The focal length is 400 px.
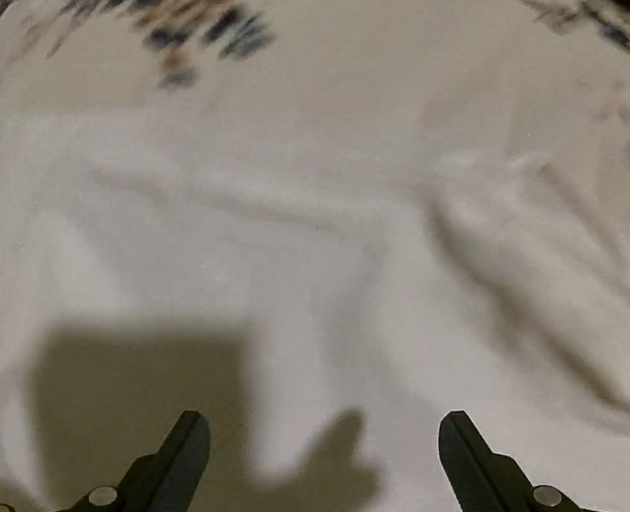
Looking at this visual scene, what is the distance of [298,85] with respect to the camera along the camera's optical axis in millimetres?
230

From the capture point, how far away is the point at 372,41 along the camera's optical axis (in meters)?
0.235

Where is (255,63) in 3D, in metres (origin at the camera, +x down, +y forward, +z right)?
(-0.127, 0.237, -0.039)

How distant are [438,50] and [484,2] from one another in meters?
0.078

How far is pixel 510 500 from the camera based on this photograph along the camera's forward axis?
66mm

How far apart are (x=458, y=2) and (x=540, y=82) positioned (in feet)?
0.281

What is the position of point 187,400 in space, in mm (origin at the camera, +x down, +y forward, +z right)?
(70, 181, -64)

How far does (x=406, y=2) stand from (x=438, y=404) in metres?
0.264

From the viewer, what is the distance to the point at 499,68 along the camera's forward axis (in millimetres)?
227

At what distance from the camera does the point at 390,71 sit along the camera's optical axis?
22.9 centimetres

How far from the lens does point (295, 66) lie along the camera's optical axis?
0.768ft

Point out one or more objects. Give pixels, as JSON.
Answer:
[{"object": "white pants", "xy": [253, 270]}]

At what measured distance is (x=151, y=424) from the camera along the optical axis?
0.179 m

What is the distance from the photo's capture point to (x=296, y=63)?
0.235 m
